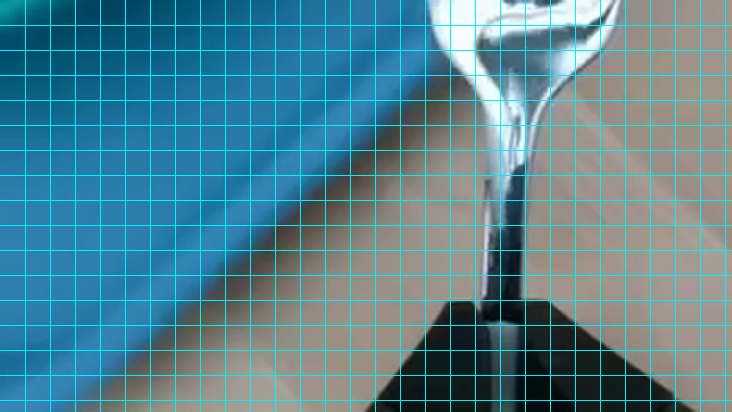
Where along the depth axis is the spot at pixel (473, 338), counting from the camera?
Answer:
9.0 cm.
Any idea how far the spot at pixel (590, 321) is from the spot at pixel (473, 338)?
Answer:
9.2 cm.
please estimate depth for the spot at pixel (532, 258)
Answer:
17.9 cm.
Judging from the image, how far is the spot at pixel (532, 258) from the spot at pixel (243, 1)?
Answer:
9.6 cm.
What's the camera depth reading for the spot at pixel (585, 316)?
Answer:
17.4 cm.
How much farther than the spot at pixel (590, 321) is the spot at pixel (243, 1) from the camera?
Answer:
2.7 cm.
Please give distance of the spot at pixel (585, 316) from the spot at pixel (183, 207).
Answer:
10.0 cm.
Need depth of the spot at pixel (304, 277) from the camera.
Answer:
18.9 cm.
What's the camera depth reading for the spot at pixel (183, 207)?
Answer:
19.6 cm.
